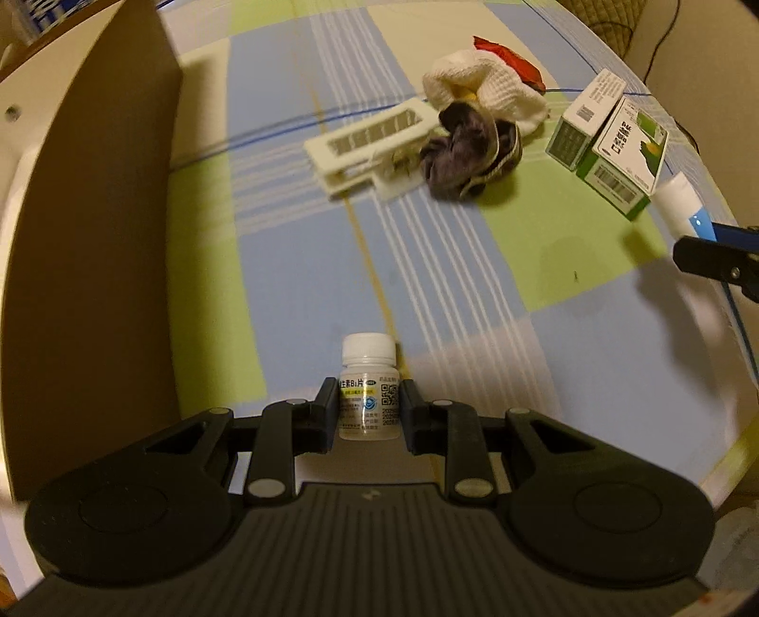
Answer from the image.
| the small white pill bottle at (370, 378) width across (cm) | 2 |
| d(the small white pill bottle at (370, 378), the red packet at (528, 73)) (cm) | 26 |
